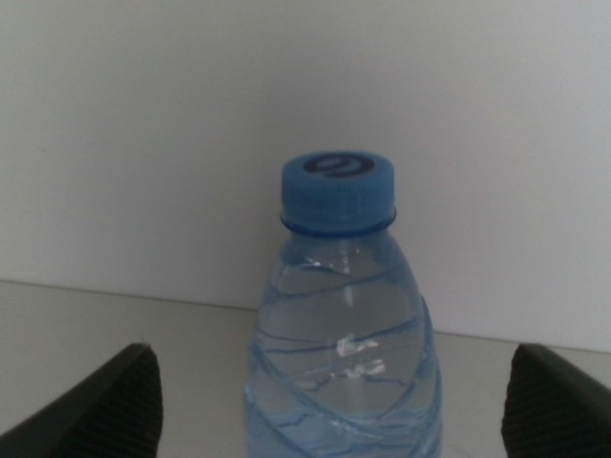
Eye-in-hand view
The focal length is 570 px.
Q: camera to pixel column 474, row 84 distance pls
a: 11.3 in
b: 5.5 in
c: 7.9 in
A: a
Q: camera to pixel column 115, row 403 distance pls
a: 3.7 in
b: 7.5 in
c: 15.1 in
d: 30.2 in
A: a
Q: camera to pixel column 405, row 43 distance pls
a: 25.8 in
b: 11.2 in
c: 17.0 in
A: b
Q: camera to pixel column 147, row 80 distance pls
a: 7.4 in
b: 12.9 in
c: 22.5 in
d: 4.2 in
A: b
Q: camera to pixel column 208, row 131 distance pls
a: 5.2 in
b: 3.3 in
c: 8.2 in
d: 13.1 in
A: d
